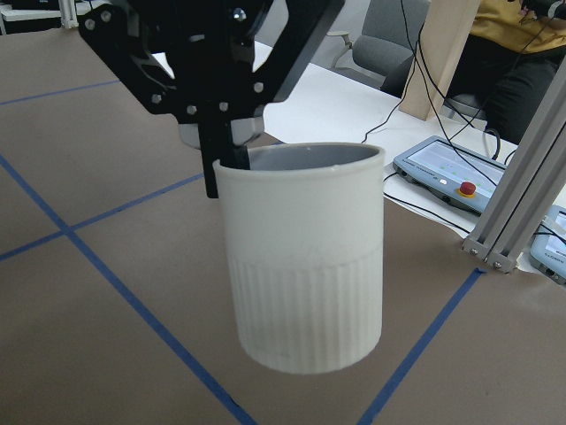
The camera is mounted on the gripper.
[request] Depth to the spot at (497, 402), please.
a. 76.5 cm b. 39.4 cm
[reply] b.
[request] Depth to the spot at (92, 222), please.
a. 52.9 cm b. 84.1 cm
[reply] a.
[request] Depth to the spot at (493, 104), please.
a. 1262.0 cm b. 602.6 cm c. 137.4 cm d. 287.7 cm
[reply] c.
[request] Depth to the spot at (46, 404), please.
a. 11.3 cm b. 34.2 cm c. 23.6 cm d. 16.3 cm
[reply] b.
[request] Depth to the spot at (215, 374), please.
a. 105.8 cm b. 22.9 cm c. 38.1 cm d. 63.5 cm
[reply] c.
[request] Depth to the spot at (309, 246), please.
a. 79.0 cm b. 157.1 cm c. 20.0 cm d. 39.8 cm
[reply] c.
